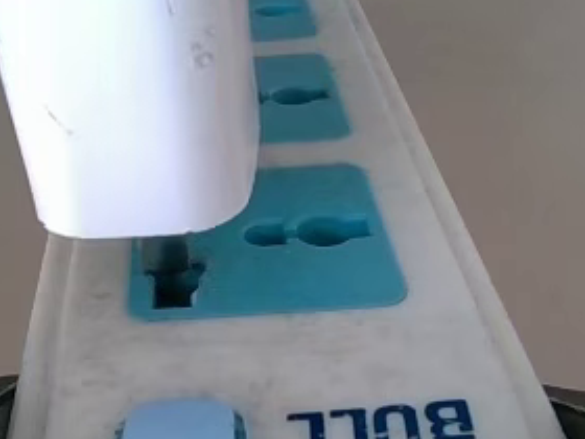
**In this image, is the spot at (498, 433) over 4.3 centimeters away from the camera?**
Yep.

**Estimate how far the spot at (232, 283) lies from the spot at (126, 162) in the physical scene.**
Approximately 2.3 centimeters.

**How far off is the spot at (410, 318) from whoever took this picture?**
Approximately 9.2 centimeters.

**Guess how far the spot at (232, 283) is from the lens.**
Approximately 9.7 centimeters.

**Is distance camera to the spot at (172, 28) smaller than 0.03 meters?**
Nope.

